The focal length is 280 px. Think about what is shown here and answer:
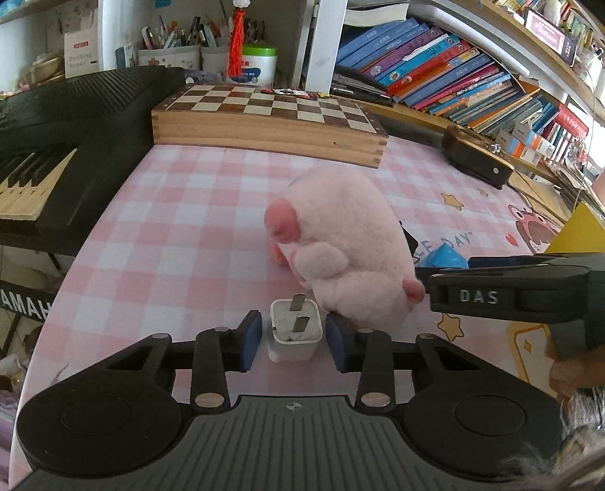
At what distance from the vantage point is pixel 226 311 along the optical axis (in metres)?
0.17

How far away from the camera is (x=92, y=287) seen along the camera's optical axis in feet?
0.53

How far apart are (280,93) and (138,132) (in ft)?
0.65

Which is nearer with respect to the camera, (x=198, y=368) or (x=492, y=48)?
(x=198, y=368)

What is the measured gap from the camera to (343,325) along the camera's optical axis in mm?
117

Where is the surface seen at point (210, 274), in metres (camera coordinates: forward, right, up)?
(0.188, -0.056, -0.015)

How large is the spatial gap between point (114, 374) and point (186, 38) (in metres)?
0.62

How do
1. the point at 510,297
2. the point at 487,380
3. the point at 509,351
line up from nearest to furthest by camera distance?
1. the point at 487,380
2. the point at 510,297
3. the point at 509,351

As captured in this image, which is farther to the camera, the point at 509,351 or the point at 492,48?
the point at 492,48

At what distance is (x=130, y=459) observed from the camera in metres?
0.04

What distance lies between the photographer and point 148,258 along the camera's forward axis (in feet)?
0.61

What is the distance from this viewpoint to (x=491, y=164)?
368 millimetres

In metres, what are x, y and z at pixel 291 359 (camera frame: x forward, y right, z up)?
(0.148, 0.000, -0.059)

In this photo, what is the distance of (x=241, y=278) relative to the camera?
0.19 meters

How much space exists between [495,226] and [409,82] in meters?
0.33

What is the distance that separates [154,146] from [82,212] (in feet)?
0.46

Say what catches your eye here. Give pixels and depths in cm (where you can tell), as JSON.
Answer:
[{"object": "black keyboard", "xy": [56, 151]}, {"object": "fuzzy pink plush toy", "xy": [341, 257], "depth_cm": 13.7}, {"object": "wooden chessboard box", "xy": [265, 124], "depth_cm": 29.2}, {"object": "small white charger plug", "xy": [295, 331], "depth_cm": 13.6}, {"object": "counter", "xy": [181, 242], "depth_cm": 20.3}]

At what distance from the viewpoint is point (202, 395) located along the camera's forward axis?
62 millimetres
